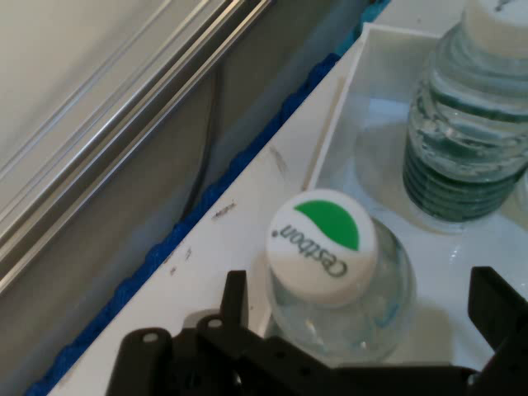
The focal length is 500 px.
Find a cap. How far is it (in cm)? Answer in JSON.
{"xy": [322, 243], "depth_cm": 14.1}
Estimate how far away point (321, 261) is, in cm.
13.9
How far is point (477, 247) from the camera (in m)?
0.312
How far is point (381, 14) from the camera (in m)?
0.399
